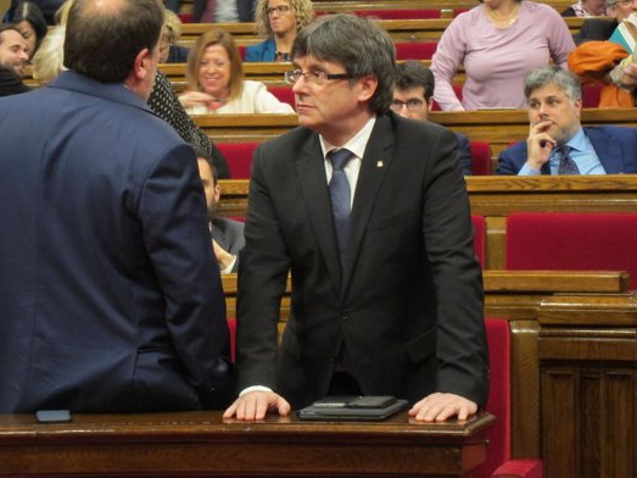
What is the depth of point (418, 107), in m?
10.031
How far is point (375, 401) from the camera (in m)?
4.605
